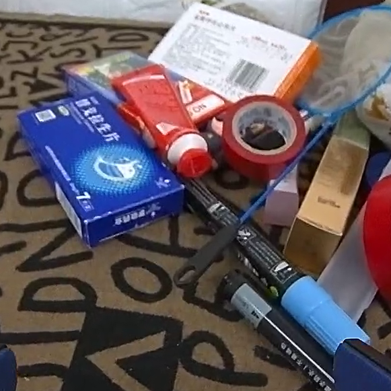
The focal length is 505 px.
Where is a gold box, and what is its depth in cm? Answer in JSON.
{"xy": [331, 189], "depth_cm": 25.5}
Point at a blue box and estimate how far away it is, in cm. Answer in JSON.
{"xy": [100, 167], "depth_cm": 26.9}
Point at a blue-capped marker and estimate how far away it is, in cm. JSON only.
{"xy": [318, 308], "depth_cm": 21.1}
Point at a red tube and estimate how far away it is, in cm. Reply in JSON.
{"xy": [168, 123], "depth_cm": 27.8}
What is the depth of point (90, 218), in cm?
24.2
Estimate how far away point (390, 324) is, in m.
0.23
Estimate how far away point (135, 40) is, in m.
0.44
